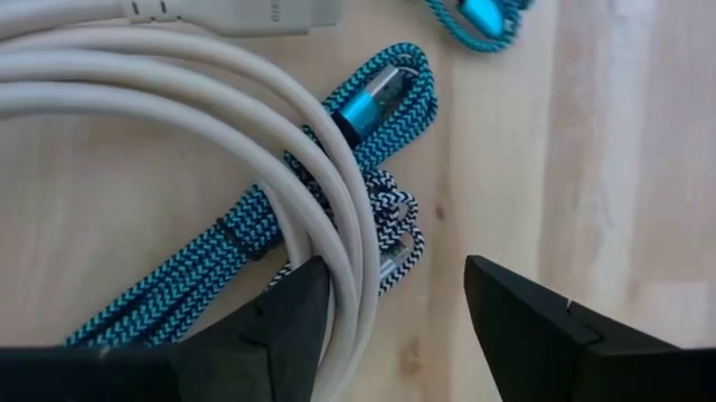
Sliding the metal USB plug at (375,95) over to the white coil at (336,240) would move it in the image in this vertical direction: down.
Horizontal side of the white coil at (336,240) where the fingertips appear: right
